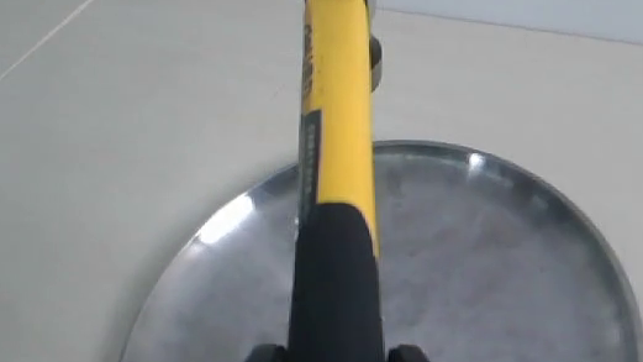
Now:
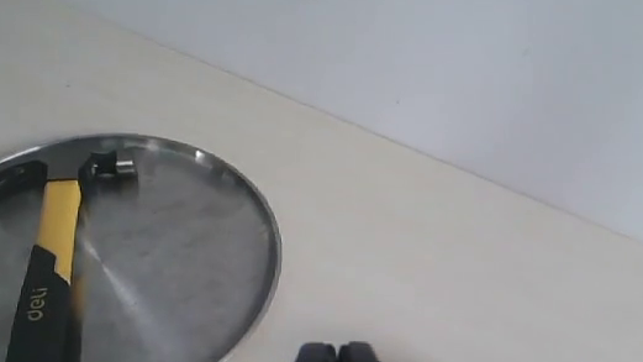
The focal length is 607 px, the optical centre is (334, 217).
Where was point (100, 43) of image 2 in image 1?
[301, 26]
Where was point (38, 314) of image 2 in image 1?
out of view
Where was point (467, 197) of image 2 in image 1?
out of view
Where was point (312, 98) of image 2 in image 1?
[604, 20]
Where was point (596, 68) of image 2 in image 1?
out of view
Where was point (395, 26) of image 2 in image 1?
out of view
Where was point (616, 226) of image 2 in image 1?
out of view
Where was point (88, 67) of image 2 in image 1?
[293, 61]
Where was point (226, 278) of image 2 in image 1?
[547, 354]
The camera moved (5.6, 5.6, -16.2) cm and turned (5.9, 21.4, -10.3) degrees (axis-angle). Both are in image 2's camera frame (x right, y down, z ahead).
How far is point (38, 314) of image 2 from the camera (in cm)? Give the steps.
In image 1: out of view, so can't triangulate
Estimated depth ≈ 36.9 cm
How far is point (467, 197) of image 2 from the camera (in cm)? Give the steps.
In image 1: out of view, so can't triangulate
Estimated depth ≈ 57.2 cm
